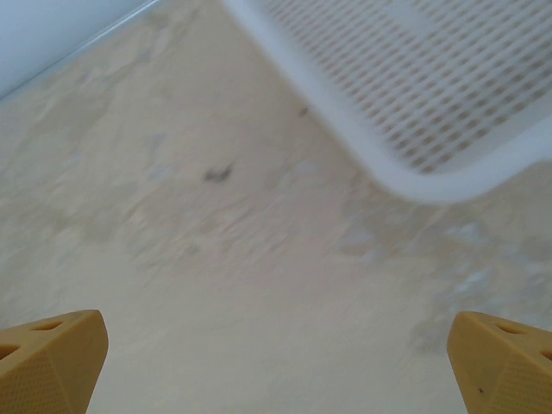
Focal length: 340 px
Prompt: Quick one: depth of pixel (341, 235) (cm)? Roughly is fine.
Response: Around 27 centimeters.

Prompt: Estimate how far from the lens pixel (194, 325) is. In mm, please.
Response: Its depth is about 286 millimeters.

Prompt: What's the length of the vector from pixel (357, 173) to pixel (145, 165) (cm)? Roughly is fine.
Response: roughly 22 centimeters

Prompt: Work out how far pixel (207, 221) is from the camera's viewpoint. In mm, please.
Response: It's about 313 millimeters away.

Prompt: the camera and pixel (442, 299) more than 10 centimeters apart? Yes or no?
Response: yes

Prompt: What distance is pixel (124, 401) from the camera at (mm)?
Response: Depth: 285 millimeters.

